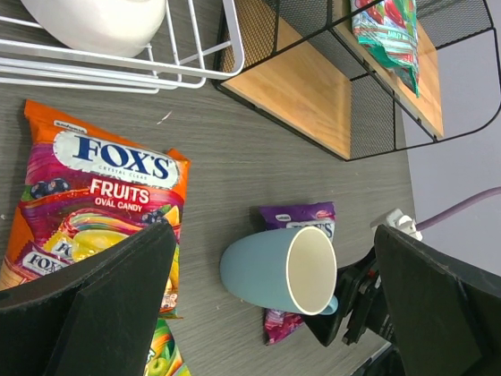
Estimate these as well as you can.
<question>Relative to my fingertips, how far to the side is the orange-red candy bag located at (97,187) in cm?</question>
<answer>Left 12.9 centimetres.</answer>
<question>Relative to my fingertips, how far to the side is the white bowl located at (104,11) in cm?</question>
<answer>Left 11.8 centimetres.</answer>
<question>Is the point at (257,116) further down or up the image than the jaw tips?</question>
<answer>Up.</answer>
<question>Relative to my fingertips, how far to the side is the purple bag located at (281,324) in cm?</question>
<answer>Right 0.4 centimetres.</answer>
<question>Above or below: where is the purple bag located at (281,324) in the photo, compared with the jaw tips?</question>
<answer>Below.</answer>
